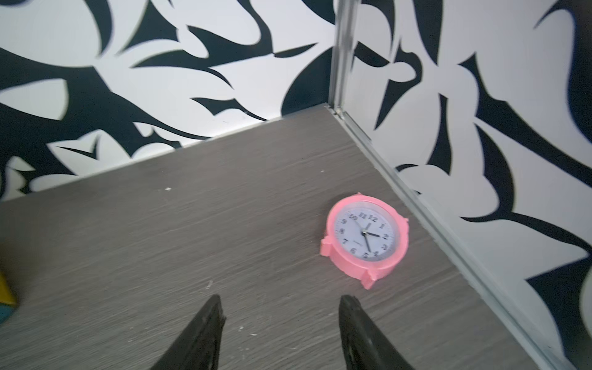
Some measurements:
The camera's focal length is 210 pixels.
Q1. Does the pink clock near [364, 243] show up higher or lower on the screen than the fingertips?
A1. In the image, the pink clock near [364, 243] appears higher than the fingertips.

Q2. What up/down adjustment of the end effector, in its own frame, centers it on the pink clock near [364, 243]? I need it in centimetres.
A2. Shift 9.6 centimetres down.

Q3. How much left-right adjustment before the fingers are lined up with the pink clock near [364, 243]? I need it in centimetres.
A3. Should be 10.1 centimetres right.

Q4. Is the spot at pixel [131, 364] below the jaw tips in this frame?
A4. Yes.

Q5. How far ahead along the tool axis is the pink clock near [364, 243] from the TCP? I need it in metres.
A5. 0.150 metres along the approach axis.

